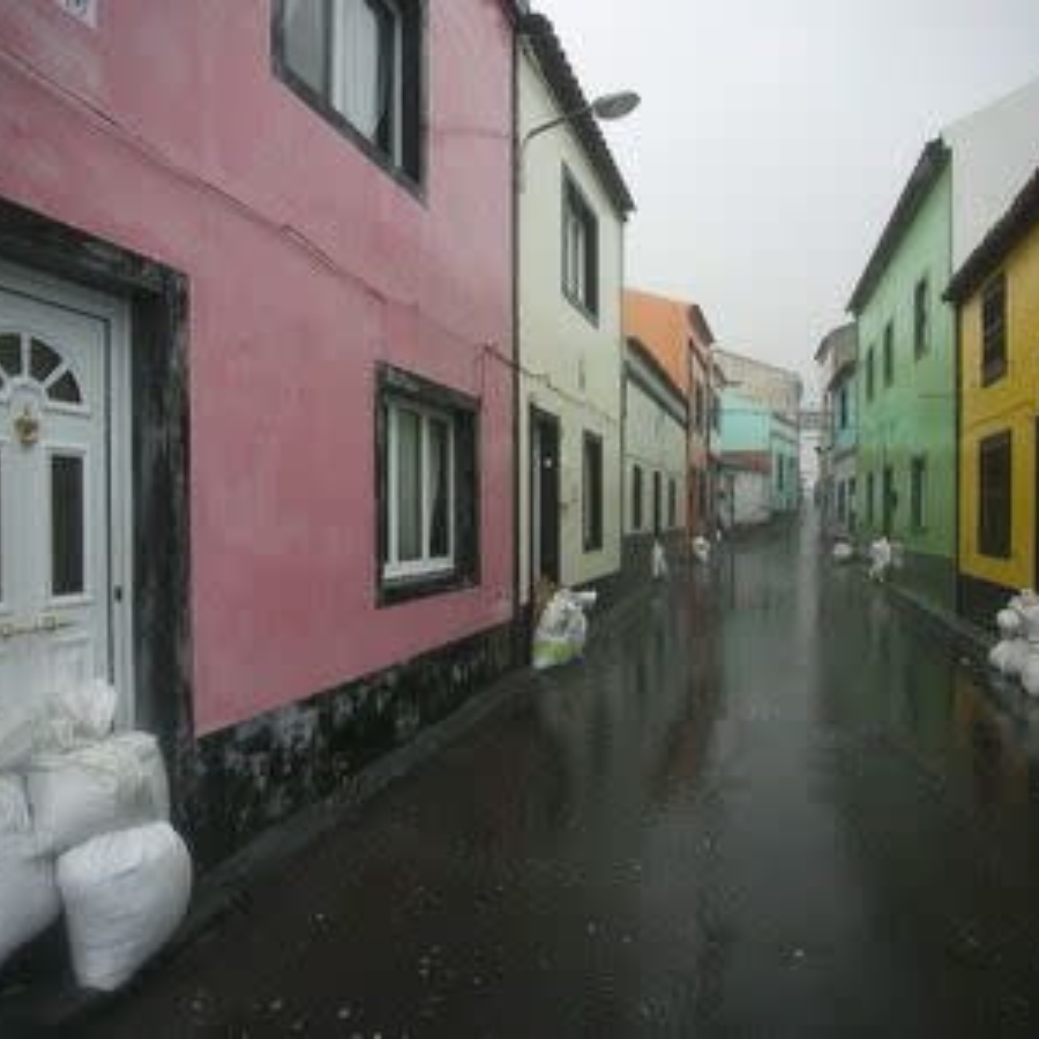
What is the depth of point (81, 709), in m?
3.074
